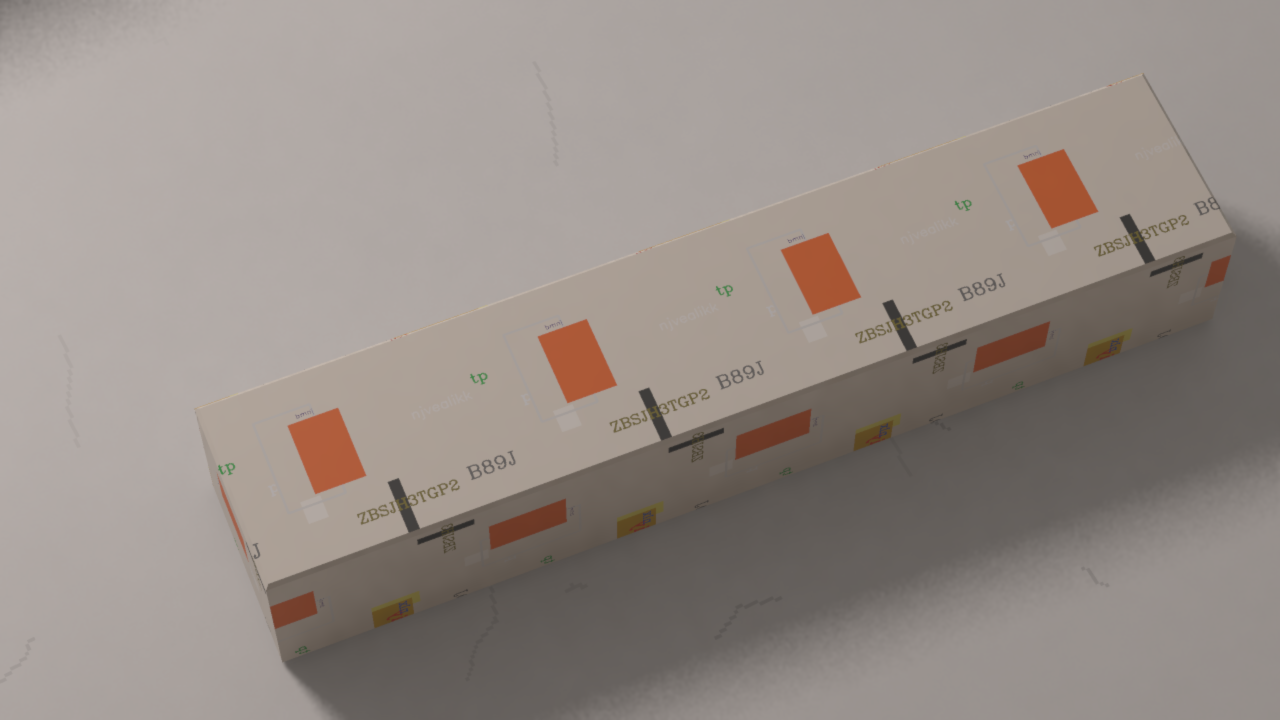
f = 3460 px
Prompt: how far away is the surface at 979,625 from the camera in this shot
(Unit: centimeters) Leave out the unit.
Response: 67.9

Prompt: depth of the surface at 701,159
(Unit: centimeters) Leave out the unit.
Response: 73.0

Prompt: how far the surface at 356,201 from the surface at 1263,434
(Unit: centimeters) Leave out the unit.
Response: 19.4

Prompt: Camera-to-surface at 356,201 range? (Unit: centimeters) Leave out the unit.
Response: 72.5

Prompt: How far is the surface at 1241,644 from where the picture was taken? (Unit: centimeters) Leave out the unit.
Response: 67.7

